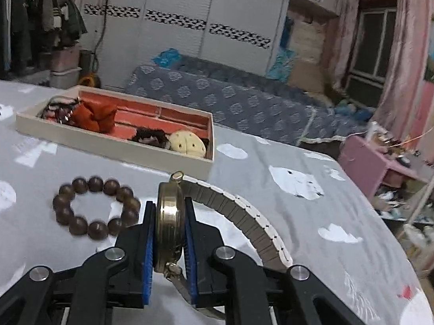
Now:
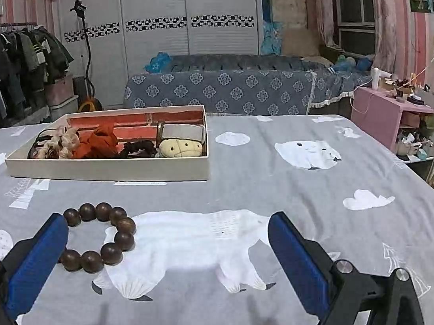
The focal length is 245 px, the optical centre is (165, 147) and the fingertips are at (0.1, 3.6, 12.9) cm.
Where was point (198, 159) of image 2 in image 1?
[202, 161]
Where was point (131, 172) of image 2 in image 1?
[139, 157]
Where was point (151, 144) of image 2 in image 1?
[163, 136]
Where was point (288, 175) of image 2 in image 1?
[275, 195]
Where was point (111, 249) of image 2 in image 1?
[119, 223]
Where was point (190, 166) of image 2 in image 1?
[193, 165]
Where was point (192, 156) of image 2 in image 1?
[197, 158]
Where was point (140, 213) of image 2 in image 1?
[143, 197]
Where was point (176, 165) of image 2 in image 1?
[181, 161]
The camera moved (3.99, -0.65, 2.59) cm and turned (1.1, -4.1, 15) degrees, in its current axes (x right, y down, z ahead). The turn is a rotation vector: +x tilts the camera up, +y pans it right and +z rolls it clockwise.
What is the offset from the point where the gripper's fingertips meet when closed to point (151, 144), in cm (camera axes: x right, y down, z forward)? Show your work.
Match in image 1: (163, 136)
Lens distortion: small
Without the rotation = (163, 136) rotated by (-1.1, 4.1, -15) degrees = (178, 139)
Parallax in x = 178 − 151 = 27 px
Pixels from centre = 178 − 165 = 13 px
Depth = (focal length × move right − pixels from centre × move ahead) ÷ parallax = (245 × 3.99 − 13 × 2.59) ÷ 27 = (977.55 − 33.67) ÷ 27 = 943.88 ÷ 27 = 35.0 cm
Right of the camera = (x − centre x) × depth ÷ focal length = (151 − 165) × 35.0 ÷ 245 = -2.0 cm
Down from the camera = (y − centre y) × depth ÷ focal length = (144 − 147) × 35.0 ÷ 245 = -0.4 cm
From the fingertips = (right, down, depth) − fingertips = (-2.0, -0.4, 35.0) − (0.1, 3.6, 12.9) = (-2.1, -4.0, 22.1) cm
If I closed now, would that point be between the fingertips? no
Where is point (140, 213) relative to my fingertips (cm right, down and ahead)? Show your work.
Match in image 1: (143, 197)
Lens distortion: small
Without the rotation = (143, 197) rotated by (-1.1, 4.1, -15) degrees = (175, 203)
Parallax in x = 175 − 140 = 35 px
Pixels from centre = 175 − 165 = 10 px
Depth = (focal length × move right − pixels from centre × move ahead) ÷ parallax = (245 × 3.99 − 10 × 2.59) ÷ 35 = (977.55 − 25.9) ÷ 35 = 951.65 ÷ 35 = 27.2 cm
Right of the camera ≈ -2.8 cm
Down from the camera ≈ 7.6 cm
From the fingertips = (right, down, depth) − fingertips = (-2.8, 7.6, 27.2) − (0.1, 3.6, 12.9) = (-2.9, 4.0, 14.3) cm
If I closed now, would that point be between the fingertips? no
